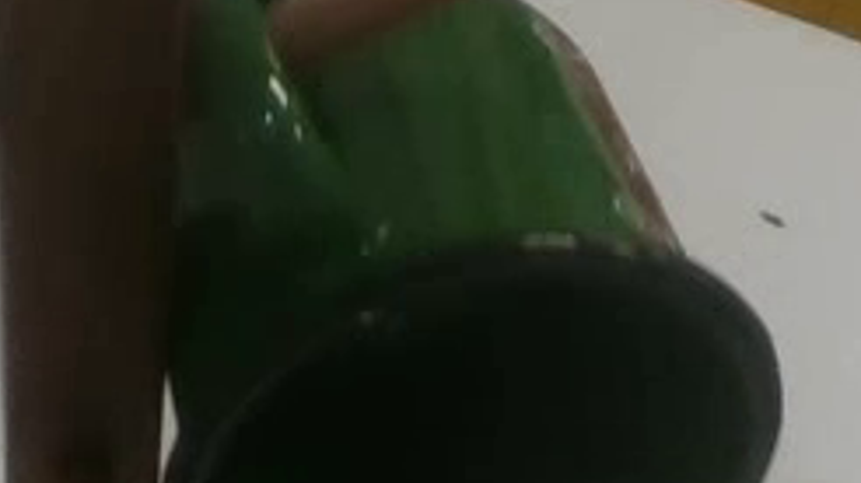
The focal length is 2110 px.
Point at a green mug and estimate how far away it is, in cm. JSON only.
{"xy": [474, 418], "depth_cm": 34.4}
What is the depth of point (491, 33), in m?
0.32
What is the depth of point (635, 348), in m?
0.33
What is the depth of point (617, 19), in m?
0.76
